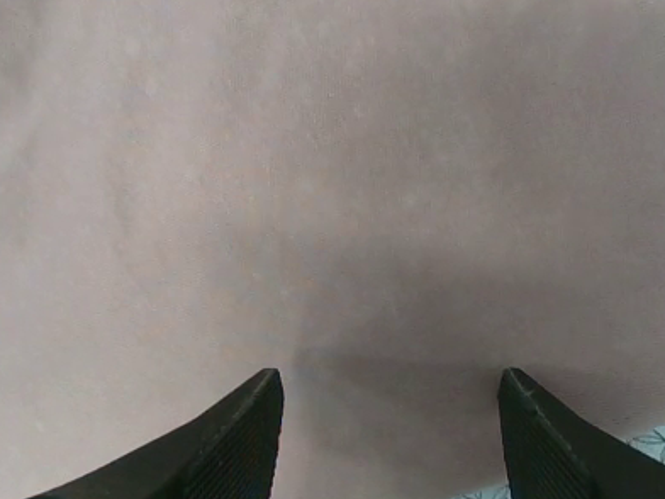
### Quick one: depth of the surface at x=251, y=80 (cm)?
15.8

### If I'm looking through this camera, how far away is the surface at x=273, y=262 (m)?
0.164

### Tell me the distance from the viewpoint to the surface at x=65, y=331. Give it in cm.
19.2

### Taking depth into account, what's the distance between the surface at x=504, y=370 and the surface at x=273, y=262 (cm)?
6.1

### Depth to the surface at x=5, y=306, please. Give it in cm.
19.9

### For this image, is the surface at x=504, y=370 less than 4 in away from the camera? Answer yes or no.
No.

